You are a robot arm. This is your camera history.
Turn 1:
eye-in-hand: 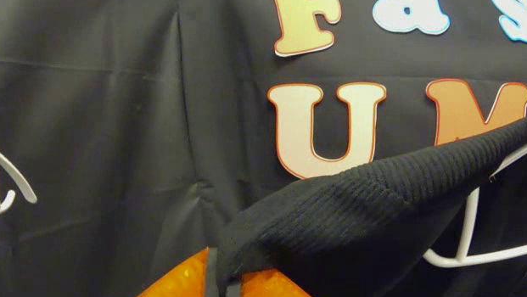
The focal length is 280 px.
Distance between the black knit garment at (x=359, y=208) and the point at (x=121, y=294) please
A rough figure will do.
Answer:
Approximately 737 mm
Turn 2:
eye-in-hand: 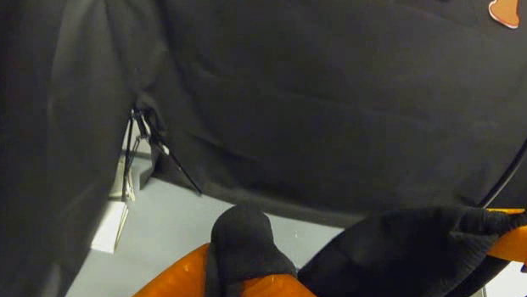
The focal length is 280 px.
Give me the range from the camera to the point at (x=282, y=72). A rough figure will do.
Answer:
Approximately 797 mm
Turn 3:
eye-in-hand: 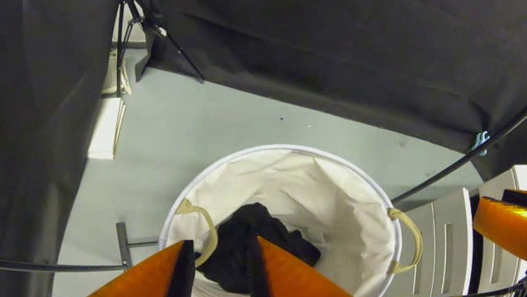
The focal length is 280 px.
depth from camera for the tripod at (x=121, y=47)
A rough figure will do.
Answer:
Approximately 761 mm
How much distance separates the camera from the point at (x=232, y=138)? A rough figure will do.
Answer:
Approximately 924 mm
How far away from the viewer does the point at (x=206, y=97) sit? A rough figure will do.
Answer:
Approximately 956 mm
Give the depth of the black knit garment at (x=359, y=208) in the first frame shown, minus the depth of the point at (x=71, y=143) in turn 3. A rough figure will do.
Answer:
-570 mm
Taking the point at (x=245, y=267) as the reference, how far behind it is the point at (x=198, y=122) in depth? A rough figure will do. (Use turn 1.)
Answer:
Approximately 758 mm
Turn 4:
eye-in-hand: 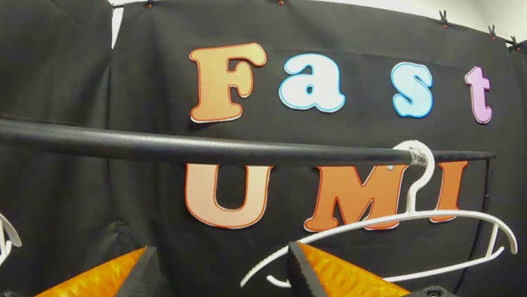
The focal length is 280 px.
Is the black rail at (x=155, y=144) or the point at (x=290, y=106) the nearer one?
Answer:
The black rail at (x=155, y=144)
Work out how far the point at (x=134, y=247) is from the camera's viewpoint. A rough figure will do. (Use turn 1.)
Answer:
Approximately 634 mm
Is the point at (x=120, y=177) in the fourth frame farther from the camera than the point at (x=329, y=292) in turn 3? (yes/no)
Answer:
Yes
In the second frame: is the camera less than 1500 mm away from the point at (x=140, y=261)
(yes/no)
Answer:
Yes
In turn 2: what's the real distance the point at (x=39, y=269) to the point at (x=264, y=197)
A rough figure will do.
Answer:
Approximately 951 mm
